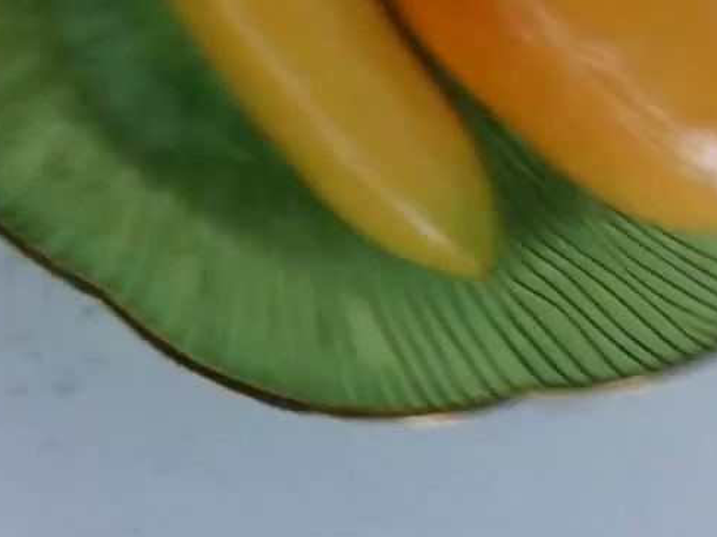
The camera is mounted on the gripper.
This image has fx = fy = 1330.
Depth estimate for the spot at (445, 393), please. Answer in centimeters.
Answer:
27.3 cm
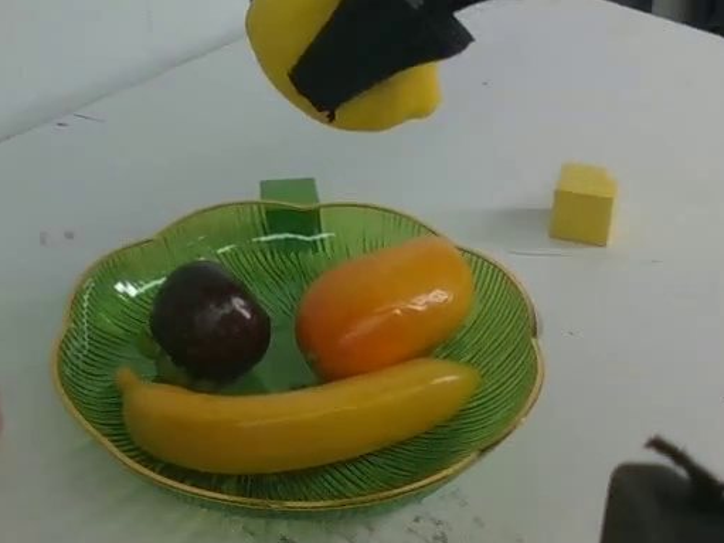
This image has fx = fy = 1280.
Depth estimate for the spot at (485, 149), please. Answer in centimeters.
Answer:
90.6 cm
